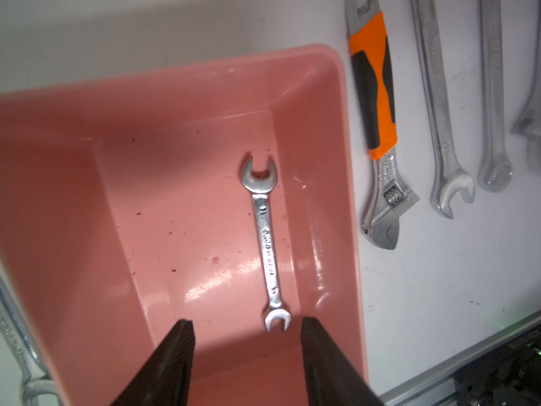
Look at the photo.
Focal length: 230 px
> Which way is the small wrench at pixel (495, 172) from the fingertips, left or right, and how far in centimeters?
24.8 cm right
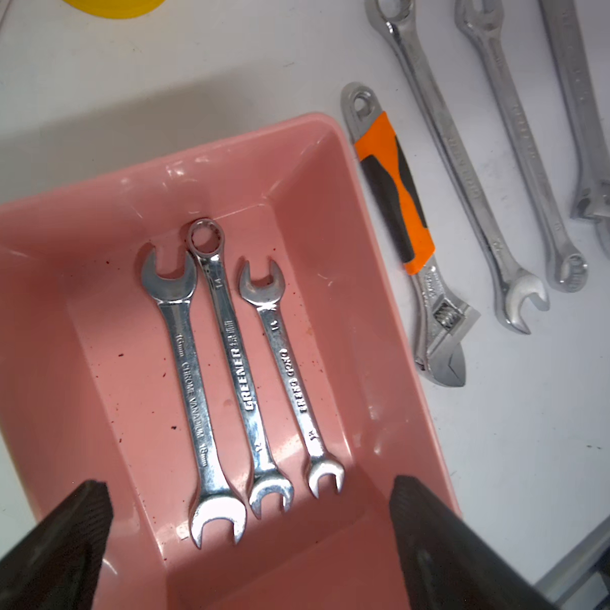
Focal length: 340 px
> Which way is the long silver wrench at pixel (609, 204) from the fingertips, left or right, and how far in centimeters?
29.1 cm right
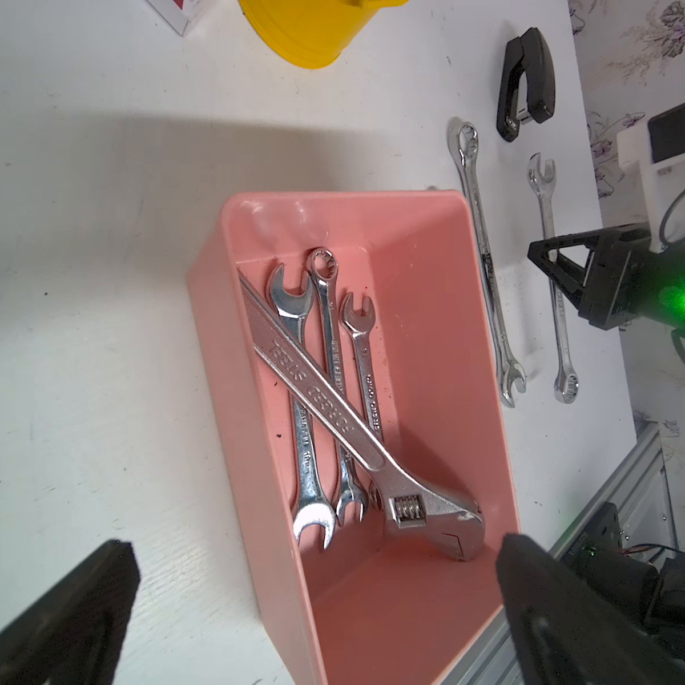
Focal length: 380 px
> Which way is the storage box at pixel (374, 609) from the fingertips, left or right, and how far in centimeters?
3.2 cm right
